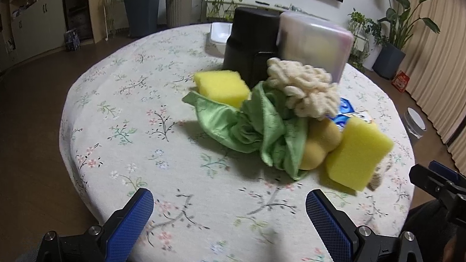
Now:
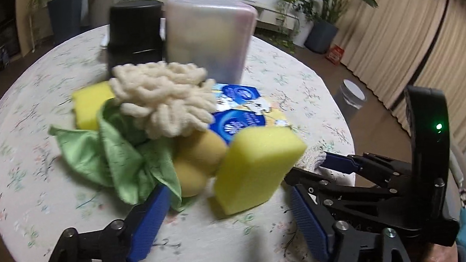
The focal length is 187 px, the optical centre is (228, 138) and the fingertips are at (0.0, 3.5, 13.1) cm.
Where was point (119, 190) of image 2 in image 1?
[262, 152]
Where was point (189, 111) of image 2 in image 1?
[327, 102]
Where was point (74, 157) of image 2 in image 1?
[210, 123]
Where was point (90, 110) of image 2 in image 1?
[223, 89]
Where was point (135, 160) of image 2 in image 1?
[280, 130]
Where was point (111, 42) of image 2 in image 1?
[235, 38]
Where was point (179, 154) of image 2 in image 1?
[310, 133]
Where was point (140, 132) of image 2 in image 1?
[288, 110]
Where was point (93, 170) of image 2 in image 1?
[227, 137]
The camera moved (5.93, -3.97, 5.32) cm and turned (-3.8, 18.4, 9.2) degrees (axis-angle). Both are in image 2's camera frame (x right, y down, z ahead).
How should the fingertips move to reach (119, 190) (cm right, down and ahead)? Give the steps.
In image 1: (262, 152)
Lens distortion: too large to triangulate
Depth ~ 11.3 cm
Right of the camera ~ -7.8 cm
Down from the camera ~ 3.8 cm
From the fingertips = (right, down, depth) - fingertips = (-7.8, 3.8, 11.3) - (0.0, 3.5, 13.1) = (-7.8, 0.3, -1.8) cm
Between the fingers? no
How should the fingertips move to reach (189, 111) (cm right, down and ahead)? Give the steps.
In image 1: (327, 102)
Lens distortion: too large to triangulate
Depth ~ 11.6 cm
Right of the camera = (x - centre x) * depth / focal length = (189 - 228) * 11.6 / 187 = -2.4 cm
Down from the camera = (y - centre y) * depth / focal length = (111 - 138) * 11.6 / 187 = -1.7 cm
From the fingertips = (right, down, depth) - fingertips = (-2.4, -1.7, 11.6) - (0.0, 3.5, 13.1) = (-2.4, -5.2, -1.5) cm
Between the fingers? no
